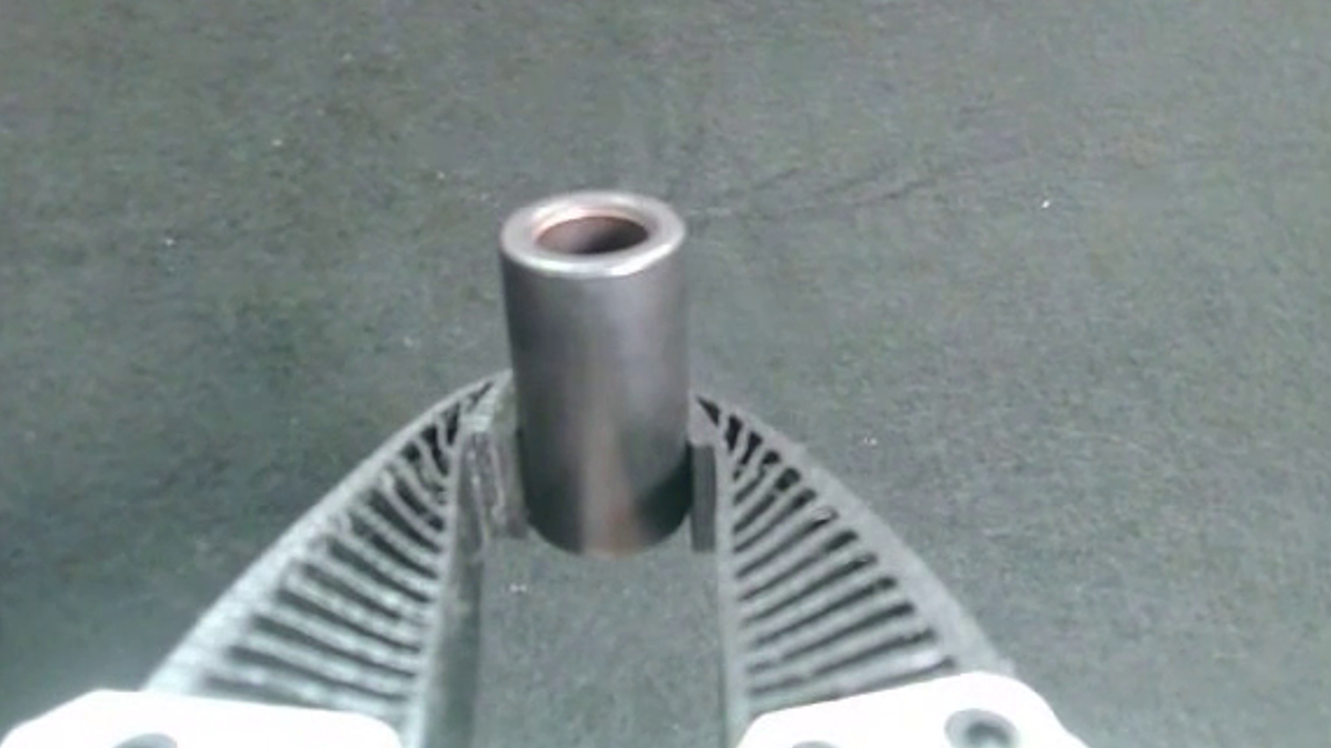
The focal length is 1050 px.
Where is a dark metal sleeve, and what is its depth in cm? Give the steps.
Pixel: (590, 360)
Endpoints: (592, 192), (599, 553)
Size in the image = √((599 − 592)² + (553 − 192)²) = 361 px
Actual size ≈ 4.1 cm
Depth = focal length × actual size ÷ size in the image = 1050 × 4.1 ÷ 361 = 11.9 cm
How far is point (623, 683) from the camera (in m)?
0.171
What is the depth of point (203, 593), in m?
0.167
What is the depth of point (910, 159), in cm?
23.6
